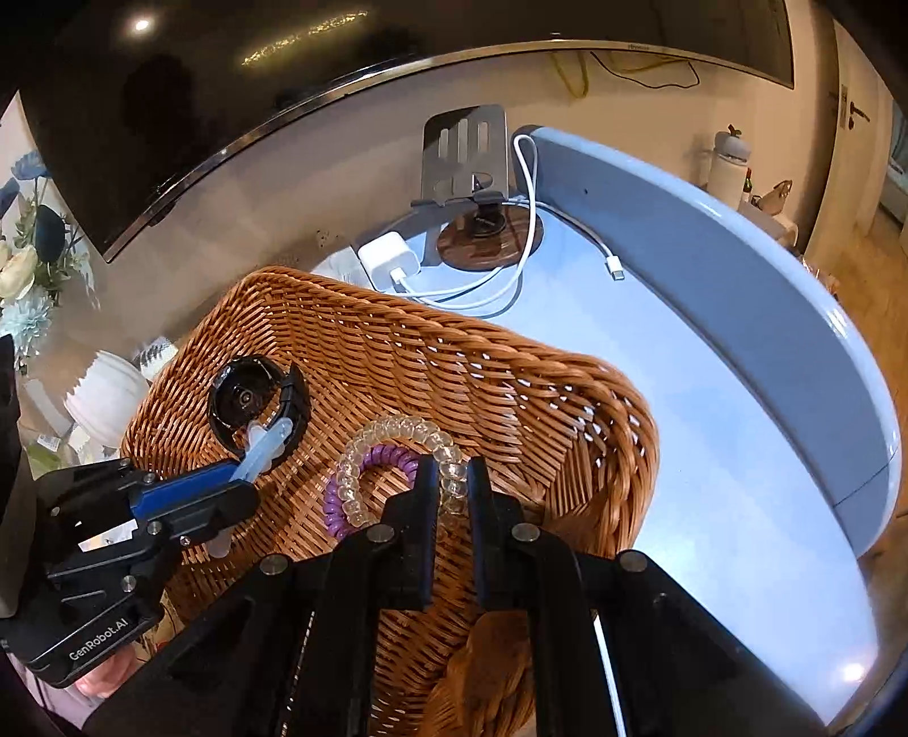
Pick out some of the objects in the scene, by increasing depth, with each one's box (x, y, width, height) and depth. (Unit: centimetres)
brown wicker basket: [123, 268, 535, 469], 13.1 cm
purple spiral hair tie: [323, 443, 96, 98], 14.2 cm
white charging cable: [514, 199, 111, 82], 23.1 cm
white power adapter: [357, 231, 64, 60], 27.2 cm

